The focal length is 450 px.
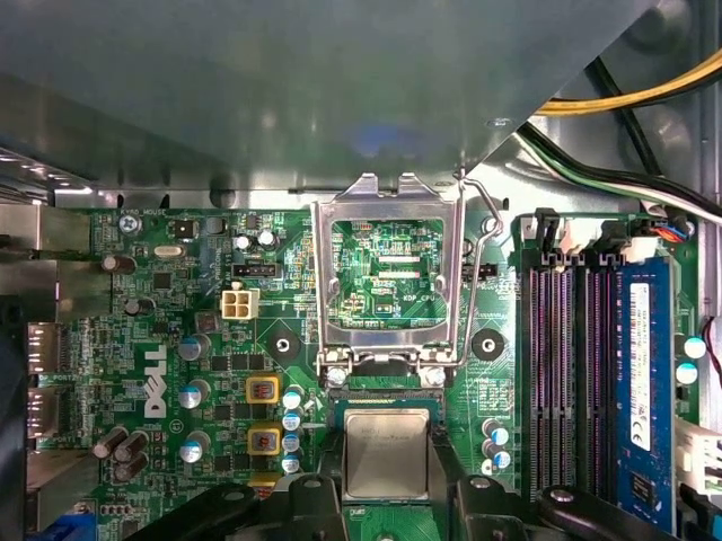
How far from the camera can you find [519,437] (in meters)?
0.166

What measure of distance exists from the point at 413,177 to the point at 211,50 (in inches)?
3.16

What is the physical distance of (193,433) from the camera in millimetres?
162

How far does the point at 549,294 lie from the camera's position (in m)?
0.162

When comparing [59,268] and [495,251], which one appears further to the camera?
[495,251]

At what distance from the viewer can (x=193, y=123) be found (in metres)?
0.099

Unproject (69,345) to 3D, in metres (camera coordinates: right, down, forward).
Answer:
(-0.107, 0.025, 0.161)

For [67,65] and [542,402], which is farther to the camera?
[542,402]

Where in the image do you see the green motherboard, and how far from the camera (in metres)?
(204, 339), 0.161 metres

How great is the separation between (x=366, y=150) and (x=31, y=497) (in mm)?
138

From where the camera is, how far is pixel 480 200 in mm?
174

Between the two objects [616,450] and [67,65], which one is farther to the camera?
[616,450]

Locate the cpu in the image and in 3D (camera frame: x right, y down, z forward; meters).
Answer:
[386, 457], at (0.009, 0.064, 0.156)

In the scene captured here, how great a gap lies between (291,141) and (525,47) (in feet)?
0.203

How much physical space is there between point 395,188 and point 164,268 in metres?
0.090

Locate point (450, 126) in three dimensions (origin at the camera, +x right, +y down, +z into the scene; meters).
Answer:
(0.020, -0.034, 0.100)

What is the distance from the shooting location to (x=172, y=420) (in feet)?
0.532

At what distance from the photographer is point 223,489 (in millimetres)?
101

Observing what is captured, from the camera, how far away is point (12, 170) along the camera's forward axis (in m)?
0.139
